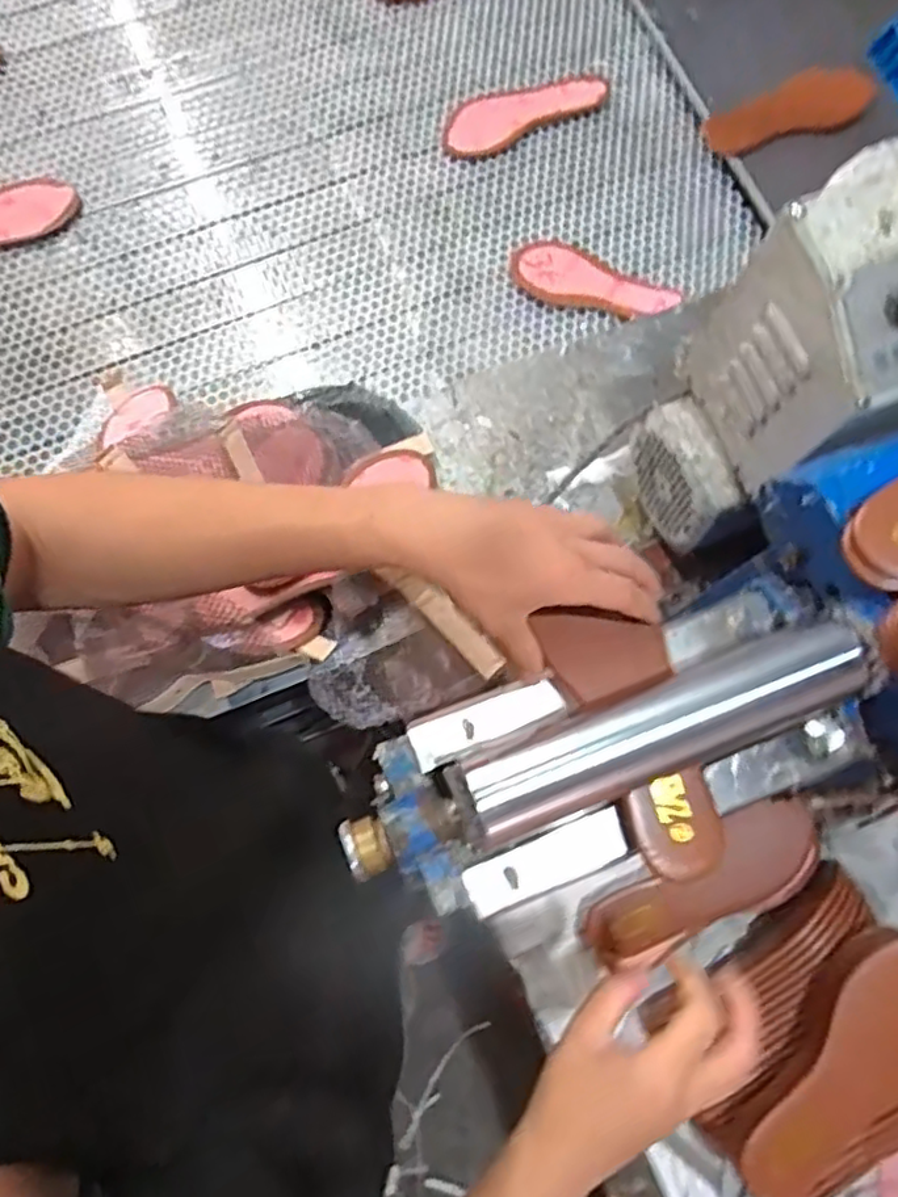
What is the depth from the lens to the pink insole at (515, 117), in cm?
97.3
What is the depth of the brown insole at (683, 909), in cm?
67.5
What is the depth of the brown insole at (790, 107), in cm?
95.2
